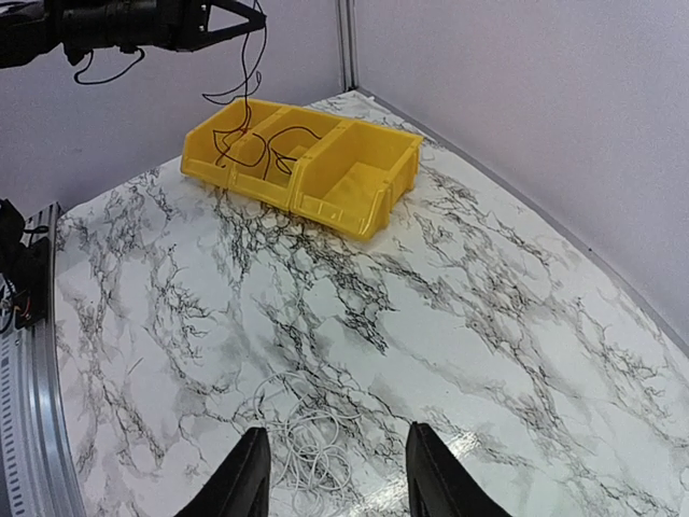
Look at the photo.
**Depth reading at point column 43, row 395? Round it. Answer in a sentence.**
The range from the camera to point column 43, row 395 is 0.36 m.

**Can you tell how far point column 168, row 122 is from the camera? Round it. Answer in a sentence.**
In this image, the depth of point column 168, row 122 is roughly 0.69 m.

**Which one is closer up, point column 76, row 484 or point column 449, row 215? Answer in a sentence.**
Between point column 76, row 484 and point column 449, row 215, the one that comes first in depth is point column 76, row 484.

**Checking: how far is point column 640, row 255 from point column 572, row 376? Round it. Answer in a sentence.**
The segment joining point column 640, row 255 and point column 572, row 376 has a length of 0.21 m.

**Point column 552, row 59 is how far from the camera? Round it. Answer in a sentence.**
The depth of point column 552, row 59 is 0.39 m.

**Estimate the distance between the camera and point column 572, row 376. Round it. Answer in a sentence.**
The distance from the camera to point column 572, row 376 comes out to 0.34 m.

**What's the range from the camera to point column 640, row 255? Round it. Answer in a sentence.**
The distance from the camera to point column 640, row 255 comes out to 0.39 m.

**Determine the distance from point column 552, row 59 to point column 168, row 122. Round it. Answer in a sentence.**
distance from point column 552, row 59 to point column 168, row 122 is roughly 0.70 m

